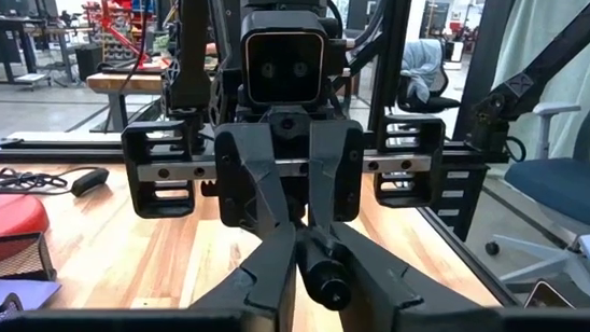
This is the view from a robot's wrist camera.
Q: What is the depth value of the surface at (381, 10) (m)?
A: 0.595 m
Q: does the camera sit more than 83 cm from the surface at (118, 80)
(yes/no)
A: Yes
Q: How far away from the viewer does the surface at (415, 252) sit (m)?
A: 0.419 m
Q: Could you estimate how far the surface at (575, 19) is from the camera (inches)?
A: 22.8 in
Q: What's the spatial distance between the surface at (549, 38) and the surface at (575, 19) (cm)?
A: 223.5 cm
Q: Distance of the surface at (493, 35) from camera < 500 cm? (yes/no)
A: Yes
